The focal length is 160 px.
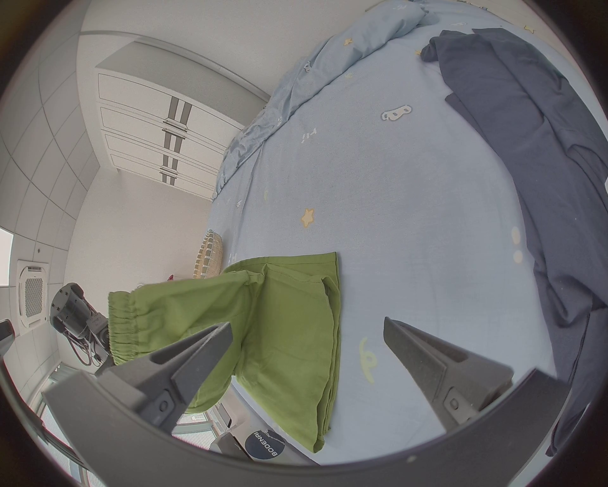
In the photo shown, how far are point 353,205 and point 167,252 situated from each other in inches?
131.47

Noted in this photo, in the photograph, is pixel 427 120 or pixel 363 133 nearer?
pixel 427 120

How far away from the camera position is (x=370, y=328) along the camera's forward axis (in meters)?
0.165

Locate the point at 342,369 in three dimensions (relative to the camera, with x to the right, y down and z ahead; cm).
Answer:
(4.9, 15.6, 17.2)

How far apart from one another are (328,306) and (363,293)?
0.052m

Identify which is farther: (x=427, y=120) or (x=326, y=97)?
(x=326, y=97)

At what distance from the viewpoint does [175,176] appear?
1.715m

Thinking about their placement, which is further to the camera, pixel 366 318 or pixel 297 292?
pixel 297 292

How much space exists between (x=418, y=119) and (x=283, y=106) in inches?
20.76

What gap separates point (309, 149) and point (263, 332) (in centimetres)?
40.9

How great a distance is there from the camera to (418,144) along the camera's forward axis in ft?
0.553

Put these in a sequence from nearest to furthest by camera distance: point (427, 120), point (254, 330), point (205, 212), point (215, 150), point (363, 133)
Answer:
point (427, 120) < point (363, 133) < point (254, 330) < point (215, 150) < point (205, 212)

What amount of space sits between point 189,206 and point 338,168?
2.822 m

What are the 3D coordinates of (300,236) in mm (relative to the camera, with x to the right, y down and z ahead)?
(-6, -15, 298)

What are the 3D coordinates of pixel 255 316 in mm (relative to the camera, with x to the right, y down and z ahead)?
(-102, 154, 328)

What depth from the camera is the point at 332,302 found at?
20.8cm

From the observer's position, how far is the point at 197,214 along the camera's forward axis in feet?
7.928

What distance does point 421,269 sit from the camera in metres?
0.144

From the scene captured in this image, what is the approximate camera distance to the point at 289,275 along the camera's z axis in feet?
0.913

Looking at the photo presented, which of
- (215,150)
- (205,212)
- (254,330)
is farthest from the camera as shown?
(205,212)

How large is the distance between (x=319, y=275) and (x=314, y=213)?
0.110m

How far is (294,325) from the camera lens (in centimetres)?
23.8

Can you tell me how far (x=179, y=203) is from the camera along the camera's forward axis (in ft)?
7.189
